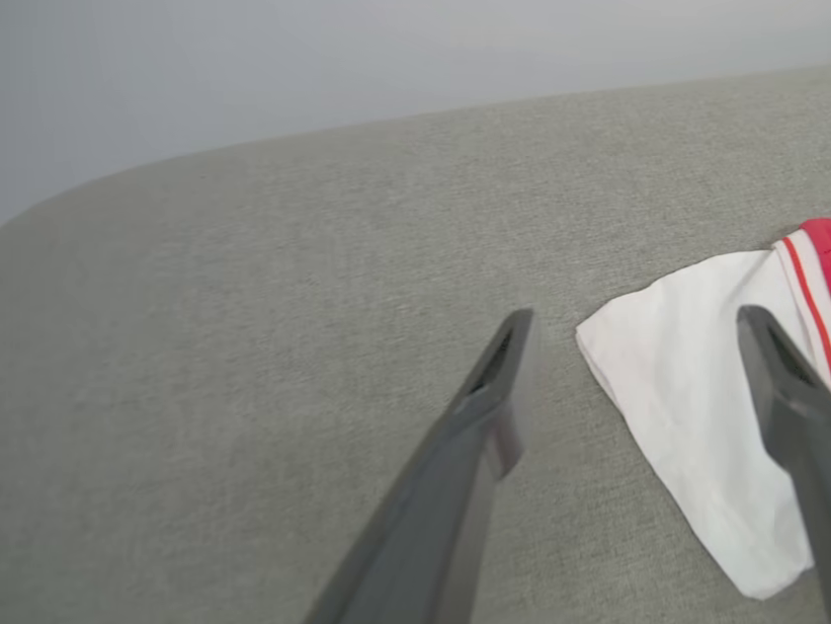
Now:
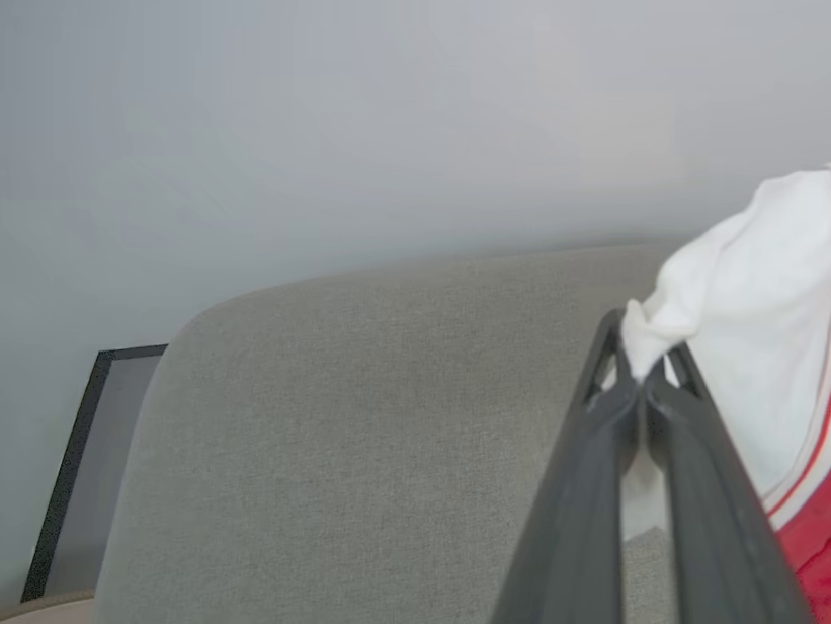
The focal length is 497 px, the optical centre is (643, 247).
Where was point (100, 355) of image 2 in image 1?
out of view
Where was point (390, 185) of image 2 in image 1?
[220, 77]
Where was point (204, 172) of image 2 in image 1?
out of view
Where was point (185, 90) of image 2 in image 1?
out of view
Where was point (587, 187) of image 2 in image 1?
[493, 53]
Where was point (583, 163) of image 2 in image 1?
[479, 10]
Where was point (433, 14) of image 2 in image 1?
out of view
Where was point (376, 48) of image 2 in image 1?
out of view
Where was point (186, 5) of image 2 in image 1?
out of view
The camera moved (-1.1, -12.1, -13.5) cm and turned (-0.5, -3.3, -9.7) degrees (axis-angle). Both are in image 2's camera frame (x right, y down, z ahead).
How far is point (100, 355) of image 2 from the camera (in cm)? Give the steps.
Same point in image 1: out of view, so can't triangulate
Depth by eye ≈ 69.2 cm
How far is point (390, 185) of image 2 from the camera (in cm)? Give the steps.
Same point in image 1: (220, 77)
Lens distortion: too large to triangulate
Depth by eye ≈ 51.9 cm
